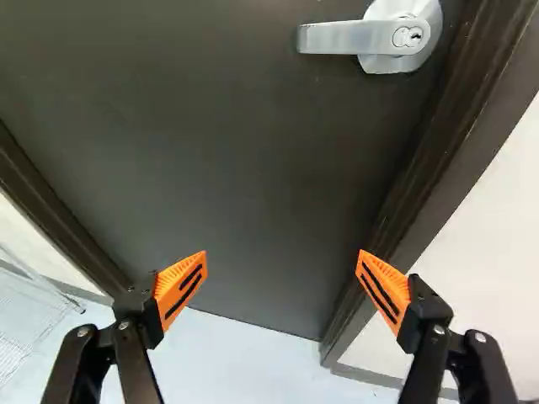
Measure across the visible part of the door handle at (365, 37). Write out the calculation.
True size ≈ 15.9 cm
Endpoints: (297, 37), (439, 37)
Apparent size = 439 − 297 = 142 px
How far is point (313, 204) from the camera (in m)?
0.408
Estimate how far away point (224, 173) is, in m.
0.410
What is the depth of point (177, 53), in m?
0.293
